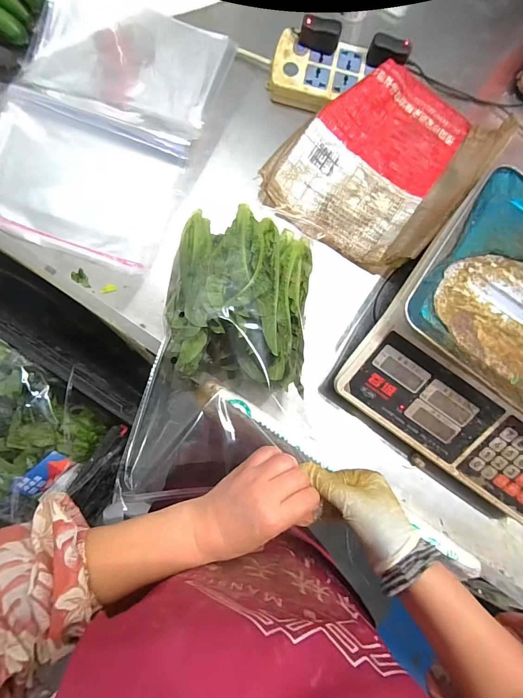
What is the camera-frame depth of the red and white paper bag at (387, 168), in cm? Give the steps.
Edges: (260, 191), (516, 123)
Actual size across the view ~ 36.7 cm
Size in the image = sqrt((516 - 260)**2 + (191 - 123)**2) = 265 px
Focal length ~ 350 px
Distance = focal length * actual size / size in the image = 350 * 36.7 / 265 = 48.5 cm
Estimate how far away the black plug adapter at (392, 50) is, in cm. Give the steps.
Edges: (367, 50), (411, 50)
Actual size across the view ~ 6.2 cm
Size in the image = 411 - 367 = 44 px
Distance = focal length * actual size / size in the image = 350 * 6.2 / 44 = 49.3 cm
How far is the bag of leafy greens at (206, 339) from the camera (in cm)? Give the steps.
Edges: (246, 205), (171, 498)
Actual size across the view ~ 34.1 cm
Size in the image = sqrt((246 - 171)**2 + (498 - 205)**2) = 302 px
Distance = focal length * actual size / size in the image = 350 * 34.1 / 302 = 39.5 cm
